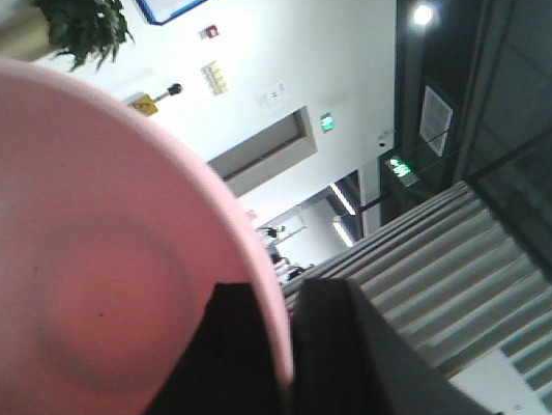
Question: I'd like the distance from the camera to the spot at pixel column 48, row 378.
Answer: 15.9 cm from the camera.

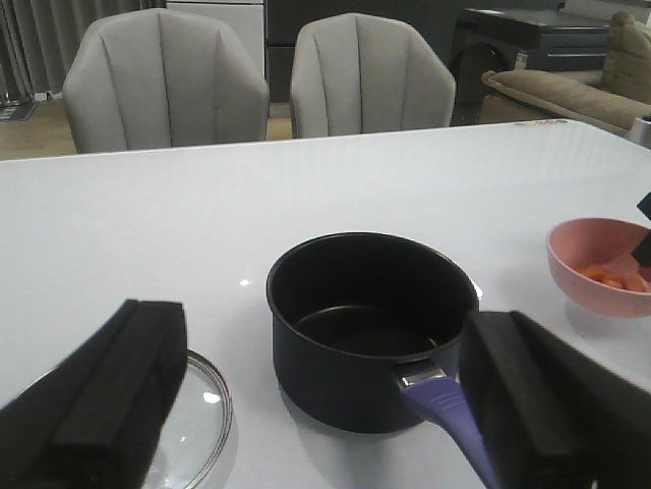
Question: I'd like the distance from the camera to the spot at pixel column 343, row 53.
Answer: 130.0 cm from the camera.

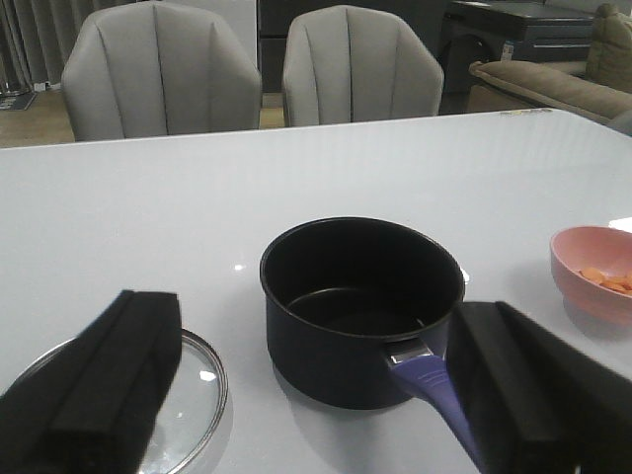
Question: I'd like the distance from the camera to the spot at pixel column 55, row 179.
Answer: 69.5 cm from the camera.

